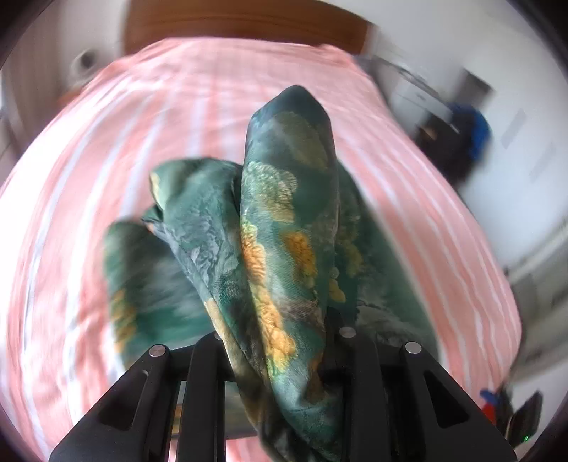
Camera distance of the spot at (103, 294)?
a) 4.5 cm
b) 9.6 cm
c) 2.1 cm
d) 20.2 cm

d

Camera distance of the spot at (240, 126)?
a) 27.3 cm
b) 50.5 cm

b

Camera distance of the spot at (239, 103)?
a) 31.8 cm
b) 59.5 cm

b

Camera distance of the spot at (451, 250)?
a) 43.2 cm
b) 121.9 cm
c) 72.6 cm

a

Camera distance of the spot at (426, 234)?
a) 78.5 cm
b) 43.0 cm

b

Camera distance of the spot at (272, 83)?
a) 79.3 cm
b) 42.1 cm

a

